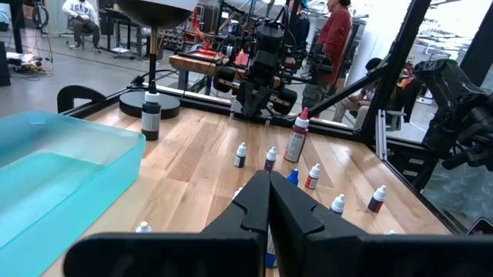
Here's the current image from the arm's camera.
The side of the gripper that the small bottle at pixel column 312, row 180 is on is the right.
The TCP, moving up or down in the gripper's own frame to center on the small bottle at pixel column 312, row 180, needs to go 14.7 cm down.
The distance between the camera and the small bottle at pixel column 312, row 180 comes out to 41.2 cm.
